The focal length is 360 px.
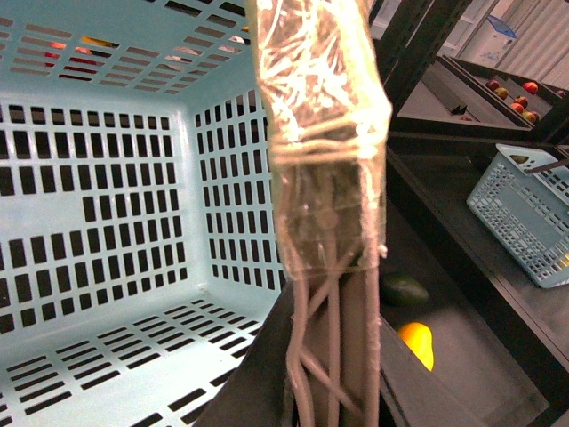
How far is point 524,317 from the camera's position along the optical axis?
2.286 feet

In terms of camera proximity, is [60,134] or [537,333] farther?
[537,333]

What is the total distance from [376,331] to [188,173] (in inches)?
12.39

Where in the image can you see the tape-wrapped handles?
[324,178]

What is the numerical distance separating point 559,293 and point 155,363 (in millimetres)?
1064

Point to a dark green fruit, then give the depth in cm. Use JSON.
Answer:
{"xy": [404, 288], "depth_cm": 67.7}

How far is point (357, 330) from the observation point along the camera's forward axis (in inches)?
2.56

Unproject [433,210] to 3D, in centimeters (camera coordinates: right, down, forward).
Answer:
(36.2, -1.9, 85.9)

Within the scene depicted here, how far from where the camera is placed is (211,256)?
1.183ft

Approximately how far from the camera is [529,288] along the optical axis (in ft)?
2.94

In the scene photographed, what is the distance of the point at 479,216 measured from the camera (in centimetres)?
112.6

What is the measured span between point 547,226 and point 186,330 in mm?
984

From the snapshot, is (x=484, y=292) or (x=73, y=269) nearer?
(x=73, y=269)

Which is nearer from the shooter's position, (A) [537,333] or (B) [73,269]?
(B) [73,269]

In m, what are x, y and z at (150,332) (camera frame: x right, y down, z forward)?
(-0.114, 0.098, 0.302)

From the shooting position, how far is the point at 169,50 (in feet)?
0.84

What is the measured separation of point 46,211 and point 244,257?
0.17m

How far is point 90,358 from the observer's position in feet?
0.88

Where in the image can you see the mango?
(417, 343)

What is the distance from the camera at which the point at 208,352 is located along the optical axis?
0.27 m
